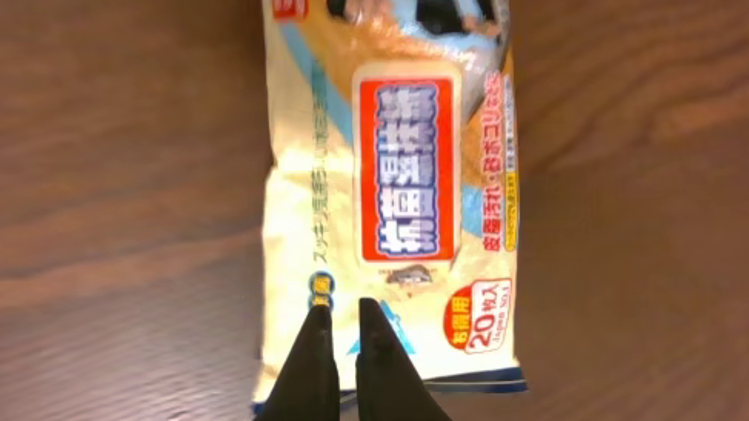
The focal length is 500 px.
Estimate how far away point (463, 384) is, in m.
0.237
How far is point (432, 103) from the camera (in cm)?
22.1
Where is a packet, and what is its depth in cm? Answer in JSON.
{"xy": [389, 228], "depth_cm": 22.4}
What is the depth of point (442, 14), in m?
0.220
